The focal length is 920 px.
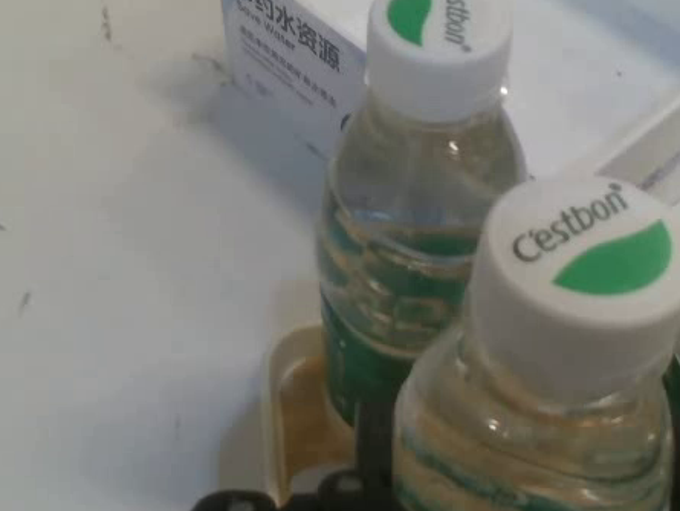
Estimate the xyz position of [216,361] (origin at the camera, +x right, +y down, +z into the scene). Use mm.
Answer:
(-49, 42, 366)

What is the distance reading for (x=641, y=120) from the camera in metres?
0.447

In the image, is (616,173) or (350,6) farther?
(350,6)

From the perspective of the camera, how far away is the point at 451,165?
0.696ft

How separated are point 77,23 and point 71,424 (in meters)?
0.236

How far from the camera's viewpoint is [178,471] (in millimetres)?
338

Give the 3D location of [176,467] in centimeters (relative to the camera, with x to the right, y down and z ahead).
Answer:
(-6.0, 7.8, 33.9)

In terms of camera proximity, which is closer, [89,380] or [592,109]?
[89,380]

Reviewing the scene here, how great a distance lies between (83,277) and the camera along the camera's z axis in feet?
1.283

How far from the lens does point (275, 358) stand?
347mm

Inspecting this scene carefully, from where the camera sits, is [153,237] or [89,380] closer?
[89,380]

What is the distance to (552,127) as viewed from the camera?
1.457ft

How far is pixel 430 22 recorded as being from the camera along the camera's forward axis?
198mm

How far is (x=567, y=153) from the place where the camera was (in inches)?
17.09

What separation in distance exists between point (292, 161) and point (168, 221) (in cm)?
6.5

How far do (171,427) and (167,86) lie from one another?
0.619 feet

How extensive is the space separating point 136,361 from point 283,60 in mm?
147

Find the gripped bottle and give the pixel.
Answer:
(540, 418)
